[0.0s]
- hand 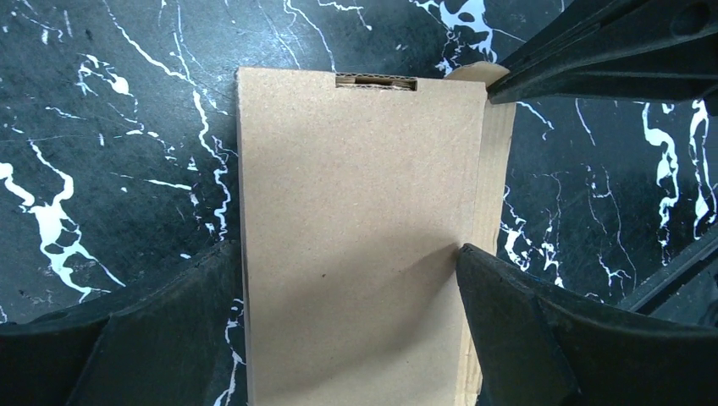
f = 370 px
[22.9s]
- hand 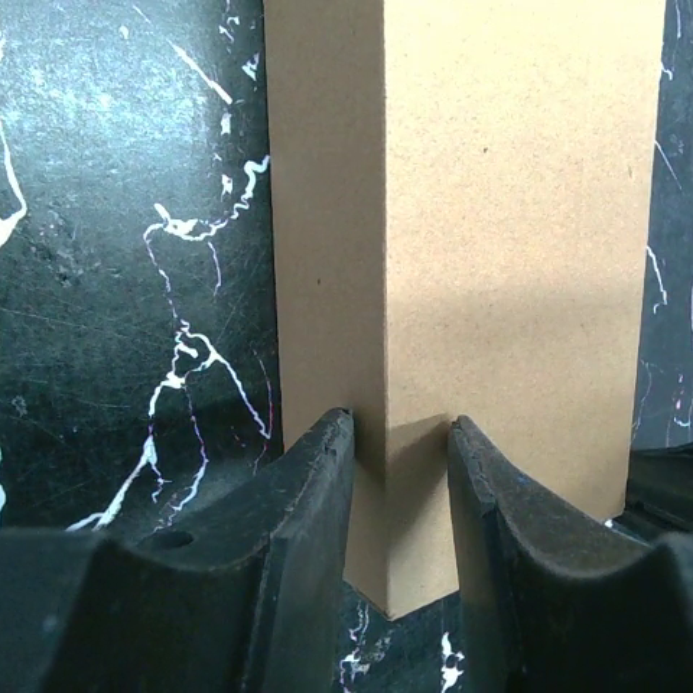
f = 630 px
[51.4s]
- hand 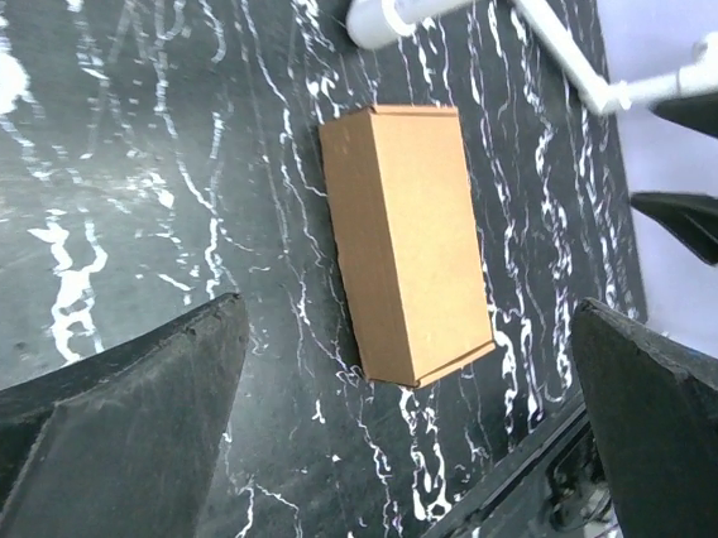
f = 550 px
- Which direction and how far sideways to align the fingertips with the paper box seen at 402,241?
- left: 0.6 centimeters
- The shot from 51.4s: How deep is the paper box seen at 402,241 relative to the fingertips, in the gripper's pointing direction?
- 14.1 centimeters
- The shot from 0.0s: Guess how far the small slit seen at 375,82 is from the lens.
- 13.1 centimeters
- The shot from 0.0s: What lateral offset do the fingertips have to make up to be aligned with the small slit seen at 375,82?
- right: 1.1 centimeters
